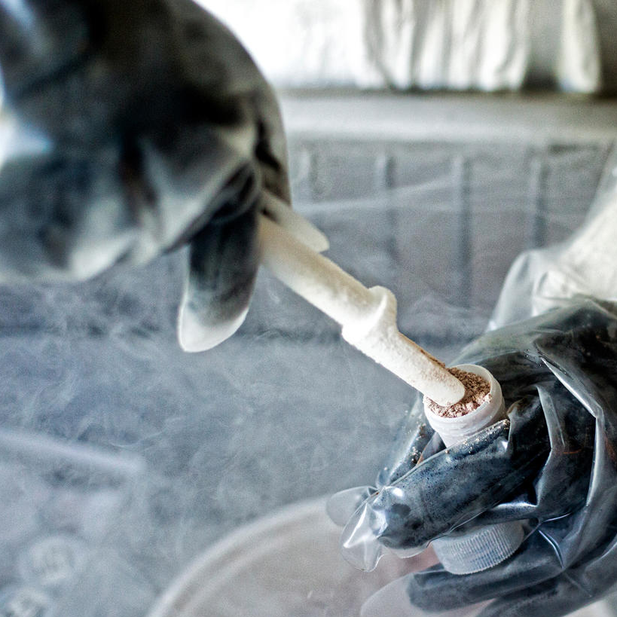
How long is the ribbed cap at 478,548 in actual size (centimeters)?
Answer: 4.0 cm
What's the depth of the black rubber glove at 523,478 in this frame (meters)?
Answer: 0.421 m
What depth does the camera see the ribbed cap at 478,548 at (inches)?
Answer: 17.2 in
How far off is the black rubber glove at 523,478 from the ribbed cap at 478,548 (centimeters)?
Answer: 4.4 cm
